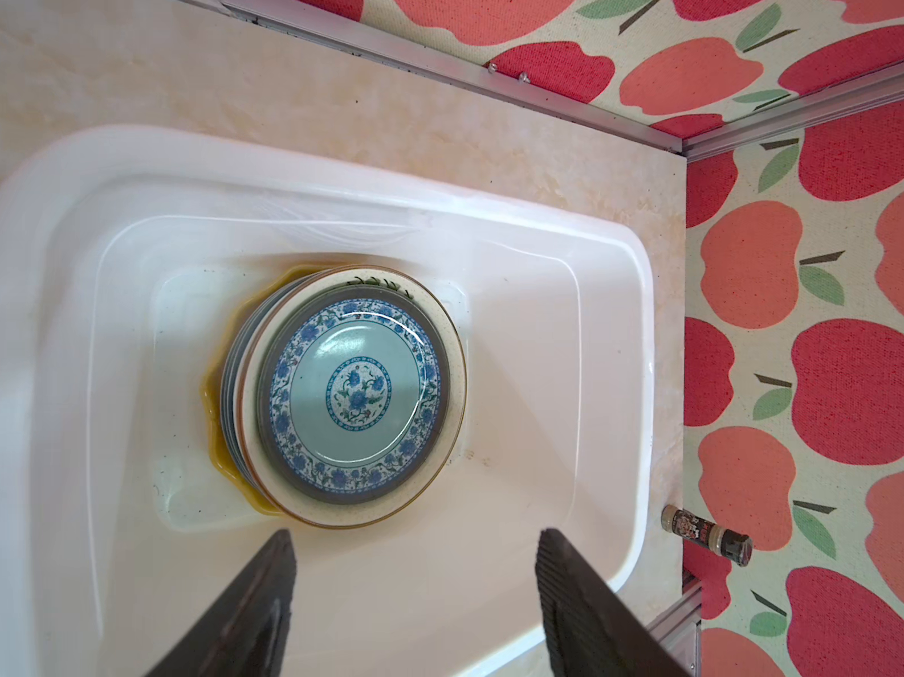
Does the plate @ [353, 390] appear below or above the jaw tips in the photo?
above
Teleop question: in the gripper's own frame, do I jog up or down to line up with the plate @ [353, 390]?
down
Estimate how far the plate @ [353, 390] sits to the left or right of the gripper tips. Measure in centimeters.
left: 5.0 cm
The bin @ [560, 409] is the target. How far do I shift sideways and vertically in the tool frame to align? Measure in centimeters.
right: 11.6 cm / down: 11.1 cm
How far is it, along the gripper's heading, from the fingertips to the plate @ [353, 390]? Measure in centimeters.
17.7 cm
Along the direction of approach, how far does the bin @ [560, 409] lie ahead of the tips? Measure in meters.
0.192 m
